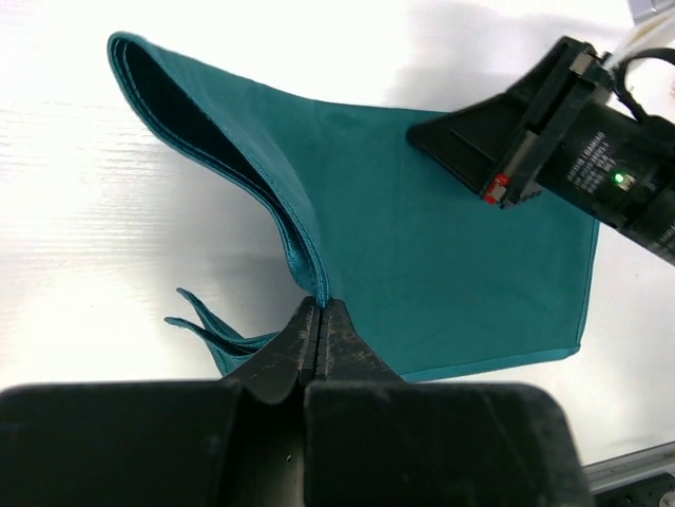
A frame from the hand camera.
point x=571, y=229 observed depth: 40 centimeters
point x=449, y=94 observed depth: 33 centimeters
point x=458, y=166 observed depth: 29 centimeters
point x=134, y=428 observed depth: 3 centimeters
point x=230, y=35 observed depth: 27 centimeters
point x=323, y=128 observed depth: 30 centimeters
